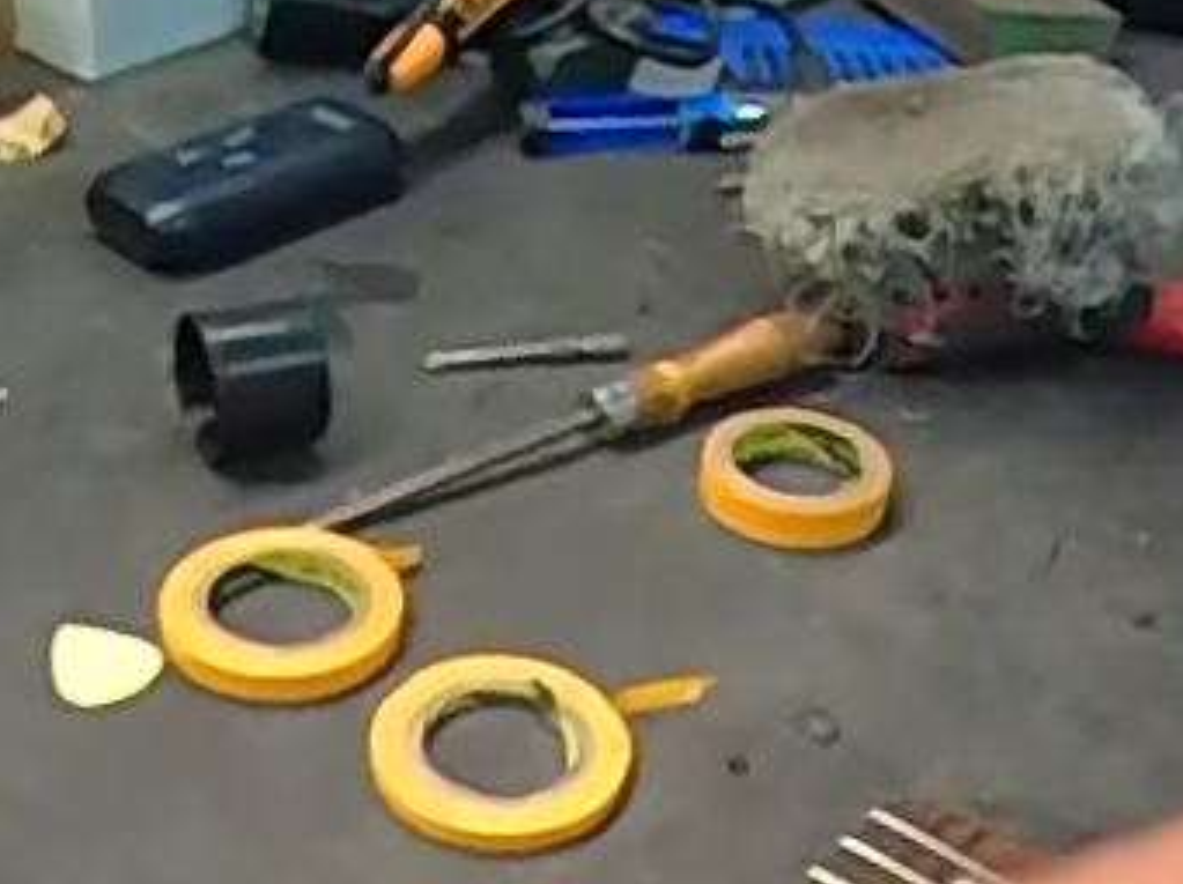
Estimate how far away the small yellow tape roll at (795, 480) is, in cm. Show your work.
Edges: (695, 479), (897, 479)
Real span ≈ 5.6 cm
Span in the image = 897 - 695 = 202 px
Focal length ≈ 2000 px
Depth = focal length · real span / span in the image = 2000 · 5.6 / 202 = 55.4 cm
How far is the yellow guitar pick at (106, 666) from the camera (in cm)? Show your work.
Edges: (48, 666), (165, 666)
Real span ≈ 2.8 cm
Span in the image = 165 - 48 = 117 px
Depth = focal length · real span / span in the image = 2000 · 2.8 / 117 = 47.9 cm
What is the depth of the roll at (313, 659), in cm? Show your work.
Edges: (154, 614), (409, 614)
Real span ≈ 6.4 cm
Span in the image = 409 - 154 = 255 px
Depth = focal length · real span / span in the image = 2000 · 6.4 / 255 = 50.2 cm
